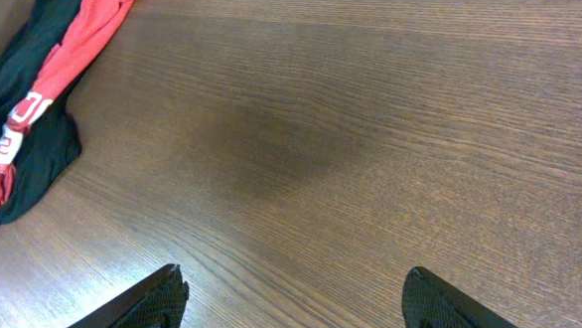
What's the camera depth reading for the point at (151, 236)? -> Estimated at 0.35 meters.
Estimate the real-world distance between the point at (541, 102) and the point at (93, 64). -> Around 0.57 meters, point to point.
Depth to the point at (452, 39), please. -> The depth is 0.27 meters.
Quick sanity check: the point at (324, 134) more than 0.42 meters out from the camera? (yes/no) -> no
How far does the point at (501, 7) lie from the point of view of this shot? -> It's roughly 0.26 meters from the lens.
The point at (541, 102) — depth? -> Maybe 0.23 meters.
